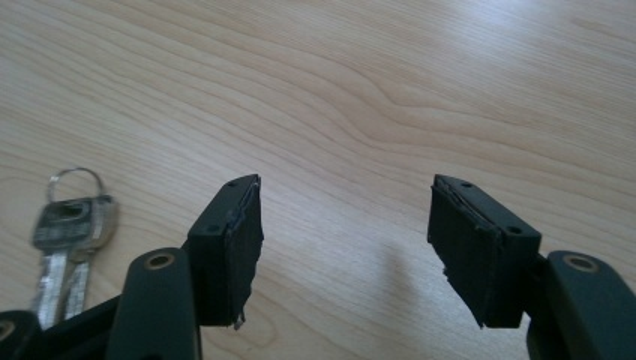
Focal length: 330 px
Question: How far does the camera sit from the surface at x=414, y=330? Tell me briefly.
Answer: That's 11.7 centimetres.

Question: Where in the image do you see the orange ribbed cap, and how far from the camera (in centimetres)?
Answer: I'd need a view that shows the orange ribbed cap, and this one doesn't.

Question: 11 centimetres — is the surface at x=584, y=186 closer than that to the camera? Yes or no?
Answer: No.

